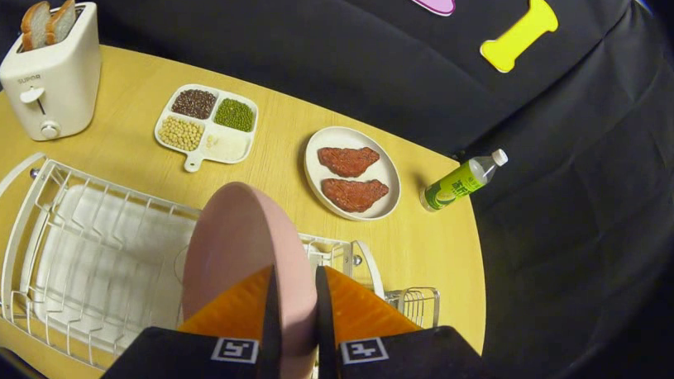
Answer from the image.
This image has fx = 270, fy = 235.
[INFO] less depth (the spot at (188, 120) vs the rack at (90, 267)): rack at (90, 267)
[INFO] nearer to lens (the bare tabletop at (280, 151) / the spot at (323, 123)): bare tabletop at (280, 151)
[INFO] distant one of the spot at (433, 132), the spot at (511, 76): spot at (433, 132)
[INFO] range to the spot at (433, 54) (meters): 0.532
[INFO] the spot at (354, 173) camera range (meters): 0.484
[INFO] the spot at (124, 34) depth estimate (meters): 0.348
